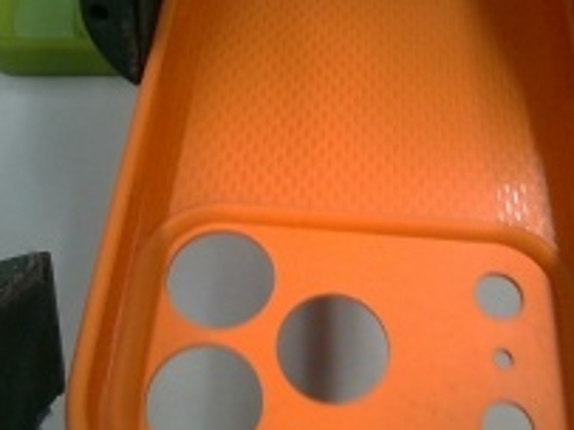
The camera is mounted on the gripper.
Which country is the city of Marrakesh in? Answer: Morocco
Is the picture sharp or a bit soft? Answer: A bit soft and grainy
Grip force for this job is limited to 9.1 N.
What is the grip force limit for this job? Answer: 9.1 N
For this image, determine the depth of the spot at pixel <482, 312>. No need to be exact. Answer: 9 cm.
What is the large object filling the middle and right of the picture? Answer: An orange phone case
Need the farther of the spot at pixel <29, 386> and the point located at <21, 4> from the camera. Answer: The point located at <21, 4>.
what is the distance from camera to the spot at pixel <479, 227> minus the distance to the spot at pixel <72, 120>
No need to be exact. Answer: -11 cm.
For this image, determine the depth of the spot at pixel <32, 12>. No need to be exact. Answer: 21 cm.
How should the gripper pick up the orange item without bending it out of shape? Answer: Grip it gently by one side wall, using only light pressure.
